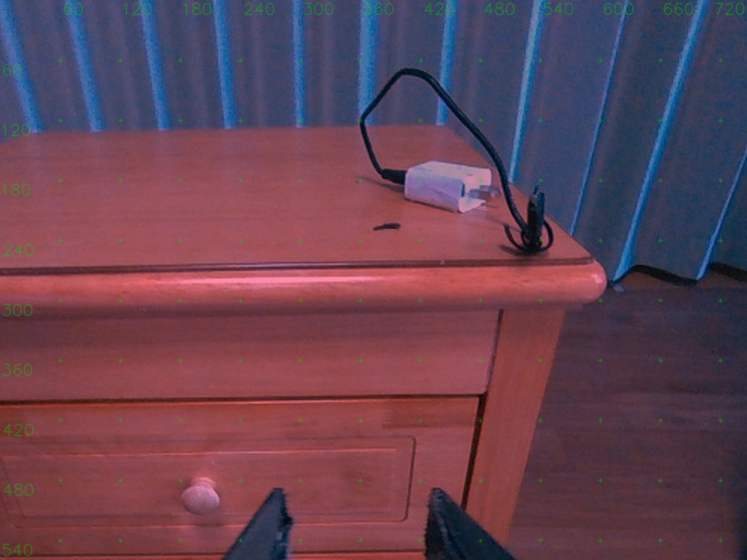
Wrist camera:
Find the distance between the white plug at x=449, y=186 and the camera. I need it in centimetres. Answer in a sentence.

That's 39.9 centimetres.

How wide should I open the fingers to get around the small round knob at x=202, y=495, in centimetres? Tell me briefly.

2.5 centimetres

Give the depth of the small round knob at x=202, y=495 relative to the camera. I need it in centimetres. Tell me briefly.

Somewhere near 40.2 centimetres.

